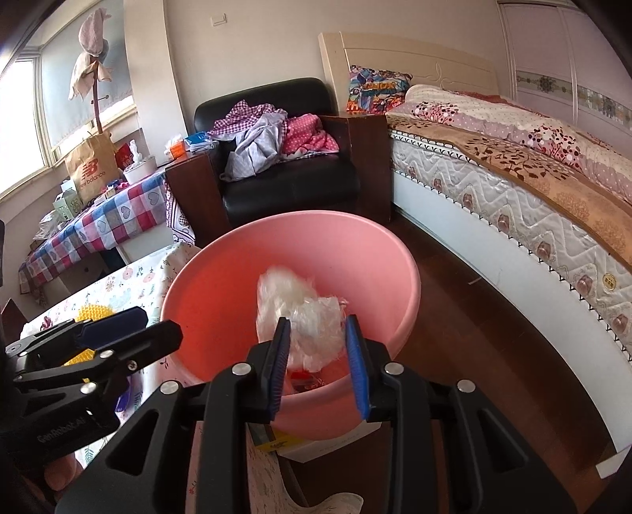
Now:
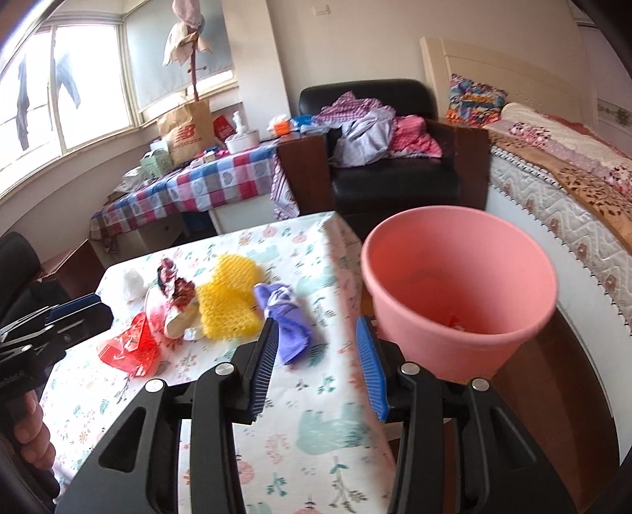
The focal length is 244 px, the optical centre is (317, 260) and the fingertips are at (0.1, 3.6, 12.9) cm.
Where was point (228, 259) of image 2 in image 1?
[86, 311]
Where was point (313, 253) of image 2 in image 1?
[153, 293]
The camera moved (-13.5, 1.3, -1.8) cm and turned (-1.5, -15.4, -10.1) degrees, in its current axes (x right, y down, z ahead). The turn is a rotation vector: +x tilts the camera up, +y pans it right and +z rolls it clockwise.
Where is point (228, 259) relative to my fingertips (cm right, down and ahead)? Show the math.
Match in image 1: (86, 311)
Lens distortion: too large to triangulate
Depth ≈ 30.3 cm
Right of the camera ≈ -11.5 cm
Down from the camera ≈ -0.1 cm
Offset = (right, down, depth) − fingertips = (-11.5, -0.1, 30.3) − (0.1, 3.6, 12.9) = (-11.6, -3.7, 17.4) cm
Between the fingers? no
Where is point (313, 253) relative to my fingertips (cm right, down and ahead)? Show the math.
Match in image 1: (153, 293)
Lens distortion: too large to triangulate
Depth ≈ 33.0 cm
Right of the camera = (x − centre x) × depth / focal length = (313 − 317) × 33.0 / 244 = -0.5 cm
Down from the camera = (y − centre y) × depth / focal length = (253 − 260) × 33.0 / 244 = -0.9 cm
Offset = (right, down, depth) − fingertips = (-0.5, -0.9, 33.0) − (0.1, 3.6, 12.9) = (-0.6, -4.5, 20.1) cm
Between the fingers? no
